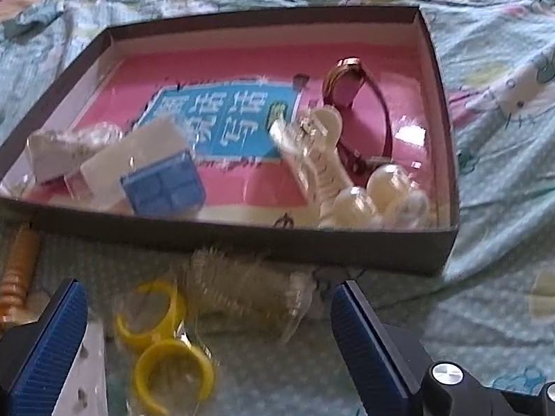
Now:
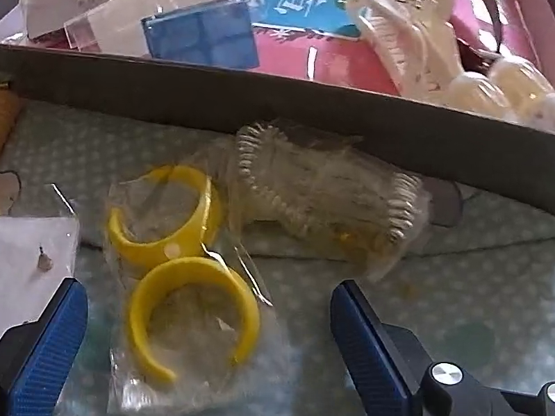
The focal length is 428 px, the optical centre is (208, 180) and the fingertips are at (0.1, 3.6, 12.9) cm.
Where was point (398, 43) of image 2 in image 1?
[302, 169]
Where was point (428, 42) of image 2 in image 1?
[322, 166]
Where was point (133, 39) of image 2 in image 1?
[116, 190]
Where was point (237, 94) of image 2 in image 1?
[190, 231]
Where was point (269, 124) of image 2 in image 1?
[212, 247]
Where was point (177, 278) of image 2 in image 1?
[161, 353]
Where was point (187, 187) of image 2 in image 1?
[162, 295]
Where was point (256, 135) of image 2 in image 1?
[204, 257]
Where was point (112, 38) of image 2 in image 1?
[102, 189]
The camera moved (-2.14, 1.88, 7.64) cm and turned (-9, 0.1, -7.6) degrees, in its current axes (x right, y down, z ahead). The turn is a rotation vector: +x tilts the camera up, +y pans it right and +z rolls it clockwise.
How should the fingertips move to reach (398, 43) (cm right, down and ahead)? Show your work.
Match in image 1: (302, 169)
Lens distortion: too large to triangulate
Estimated depth ≈ 15.1 cm
Right of the camera ≈ 7.5 cm
Down from the camera ≈ -5.4 cm
Offset = (right, down, depth) − fingertips = (7.5, -5.4, 15.1) − (0.1, 3.6, 12.9) = (7.4, -9.0, 2.2) cm
Between the fingers? no
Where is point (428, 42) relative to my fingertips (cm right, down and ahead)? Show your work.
Match in image 1: (322, 166)
Lens distortion: too large to triangulate
Estimated depth ≈ 13.7 cm
Right of the camera ≈ 8.1 cm
Down from the camera ≈ -5.1 cm
Offset = (right, down, depth) − fingertips = (8.1, -5.1, 13.7) − (0.1, 3.6, 12.9) = (8.0, -8.7, 0.8) cm
Between the fingers? no
